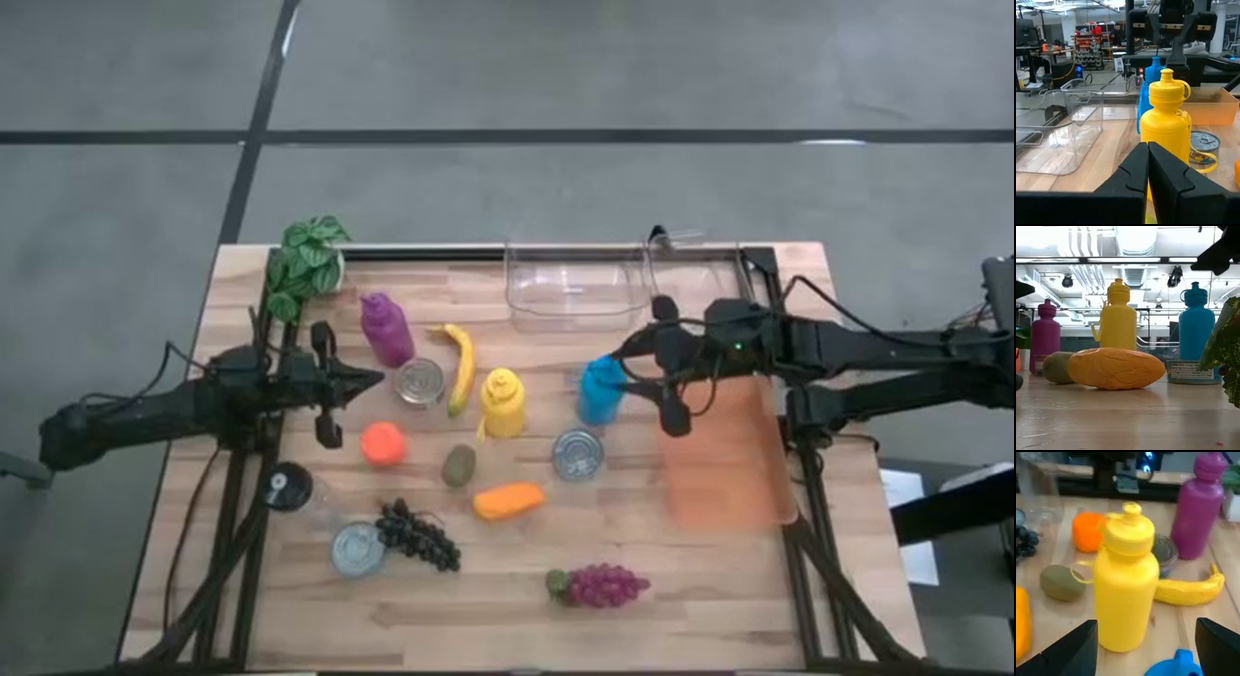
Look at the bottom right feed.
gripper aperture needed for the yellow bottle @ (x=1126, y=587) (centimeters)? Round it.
7 cm, roughly.
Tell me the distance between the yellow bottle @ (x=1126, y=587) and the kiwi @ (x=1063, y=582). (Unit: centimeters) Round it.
Estimated: 15 cm.
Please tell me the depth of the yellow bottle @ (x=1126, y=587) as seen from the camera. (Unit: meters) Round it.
Close to 0.27 m.
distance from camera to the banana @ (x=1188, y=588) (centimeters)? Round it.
Approximately 40 cm.
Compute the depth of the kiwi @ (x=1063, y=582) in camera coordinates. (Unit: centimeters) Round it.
I'd estimate 38 cm.
